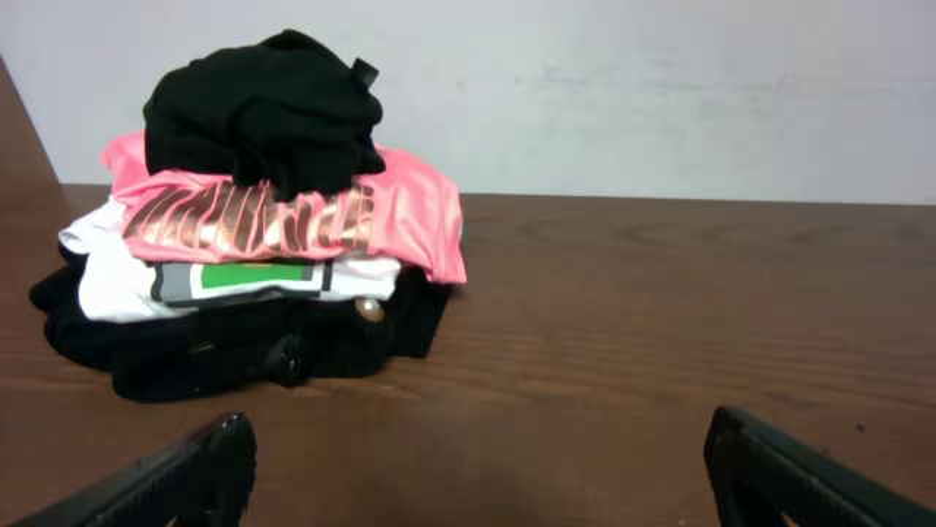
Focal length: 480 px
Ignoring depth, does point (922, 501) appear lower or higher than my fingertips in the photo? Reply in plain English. Point (922, 501) is lower in the photo.
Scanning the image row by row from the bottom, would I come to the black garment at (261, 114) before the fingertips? No.
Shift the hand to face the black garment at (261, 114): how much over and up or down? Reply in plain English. Move the gripper 13.1 cm left and 2.6 cm up.
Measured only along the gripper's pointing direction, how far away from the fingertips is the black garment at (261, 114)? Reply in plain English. Close to 23.2 cm.
